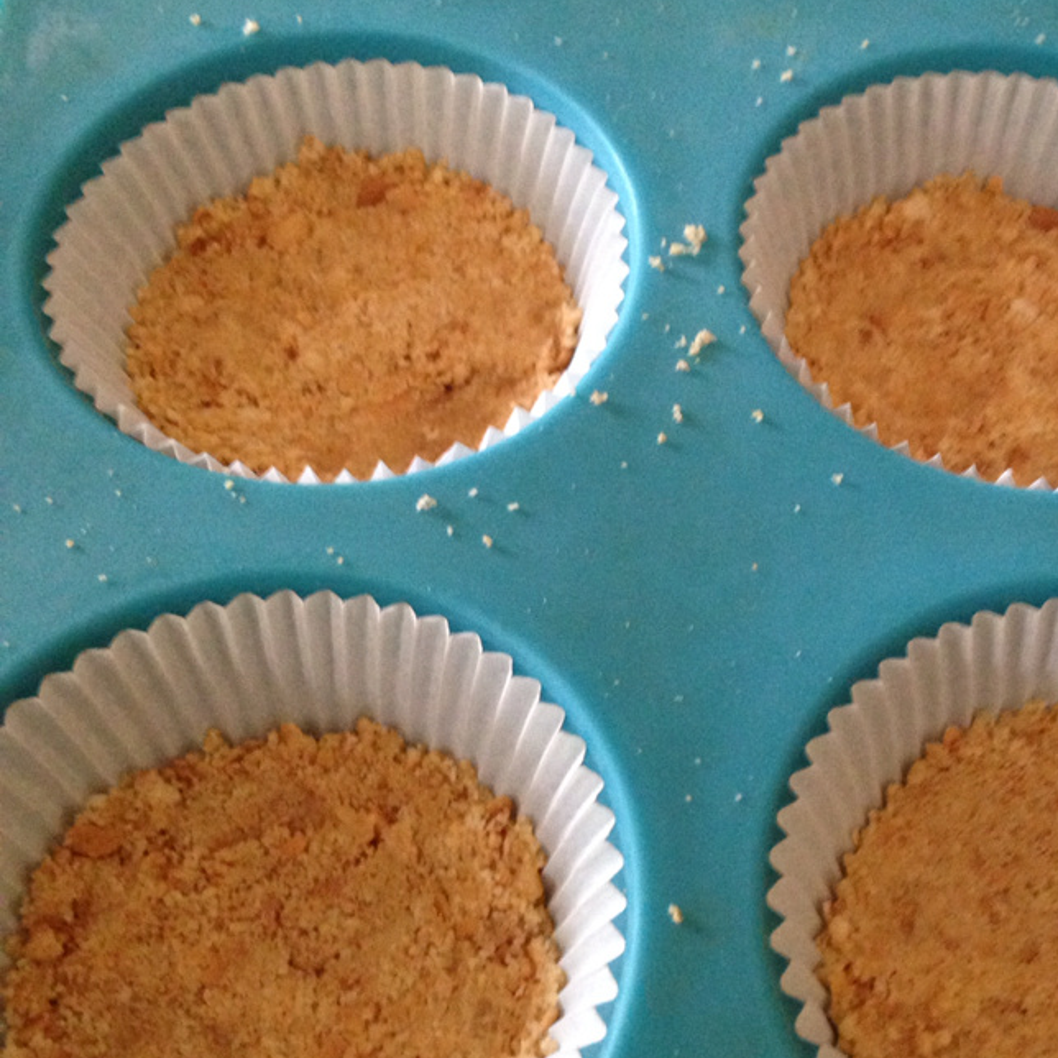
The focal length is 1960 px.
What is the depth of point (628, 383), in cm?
22.3
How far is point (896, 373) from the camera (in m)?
0.241
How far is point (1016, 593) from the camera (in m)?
0.216
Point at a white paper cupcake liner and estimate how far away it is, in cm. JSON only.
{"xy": [271, 140], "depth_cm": 24.7}
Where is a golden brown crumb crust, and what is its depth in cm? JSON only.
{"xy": [350, 316], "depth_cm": 24.0}
